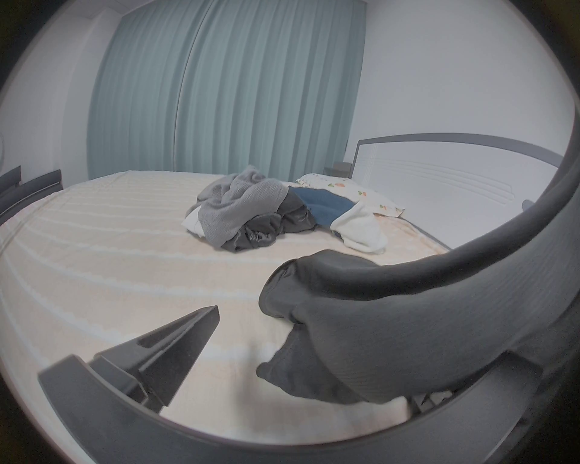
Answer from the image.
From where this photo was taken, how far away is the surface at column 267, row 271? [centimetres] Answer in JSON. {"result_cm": 24.2}
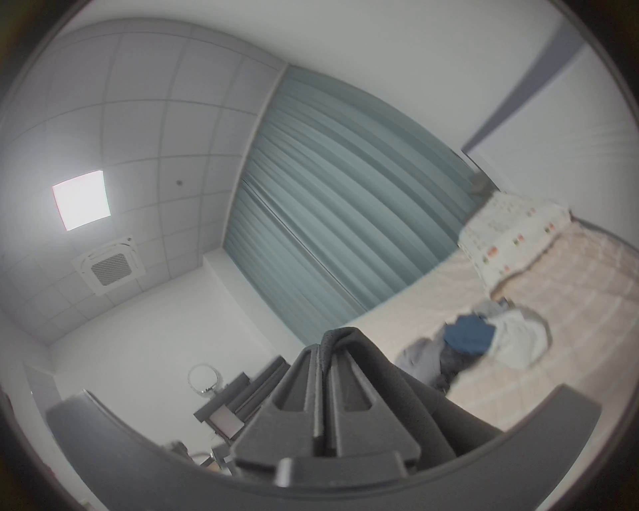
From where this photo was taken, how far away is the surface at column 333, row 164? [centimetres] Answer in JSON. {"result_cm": 157.4}
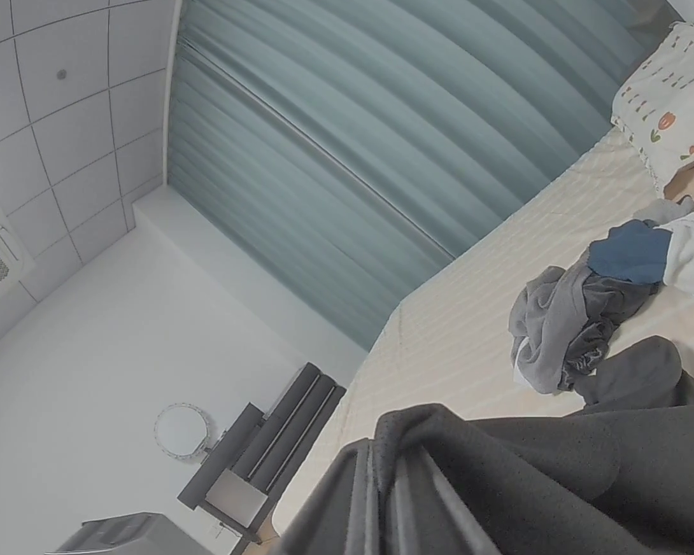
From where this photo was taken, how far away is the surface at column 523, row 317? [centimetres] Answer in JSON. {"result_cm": 60.3}
